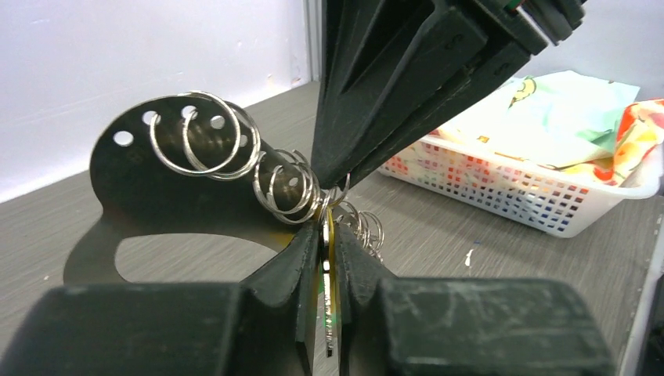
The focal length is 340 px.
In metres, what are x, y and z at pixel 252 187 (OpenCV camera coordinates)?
(-0.028, -0.001, 0.120)

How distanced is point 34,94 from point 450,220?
24.76 inches

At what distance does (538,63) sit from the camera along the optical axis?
533 mm

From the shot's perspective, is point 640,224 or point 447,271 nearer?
point 447,271

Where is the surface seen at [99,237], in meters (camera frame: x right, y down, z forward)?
(-0.084, 0.017, 0.121)

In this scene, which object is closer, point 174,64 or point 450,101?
point 450,101

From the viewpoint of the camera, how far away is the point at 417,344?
0.030 meters

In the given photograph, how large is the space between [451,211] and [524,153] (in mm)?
115

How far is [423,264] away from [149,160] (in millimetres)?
336

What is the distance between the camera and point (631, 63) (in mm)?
461

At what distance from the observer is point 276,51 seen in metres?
0.778

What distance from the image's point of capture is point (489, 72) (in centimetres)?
10.3

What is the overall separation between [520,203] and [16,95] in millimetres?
703

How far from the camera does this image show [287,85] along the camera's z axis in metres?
0.841

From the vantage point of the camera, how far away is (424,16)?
9.6 centimetres

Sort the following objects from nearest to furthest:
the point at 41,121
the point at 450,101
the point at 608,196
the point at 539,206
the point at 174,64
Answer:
the point at 450,101 → the point at 608,196 → the point at 539,206 → the point at 41,121 → the point at 174,64

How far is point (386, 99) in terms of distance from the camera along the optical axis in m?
0.099
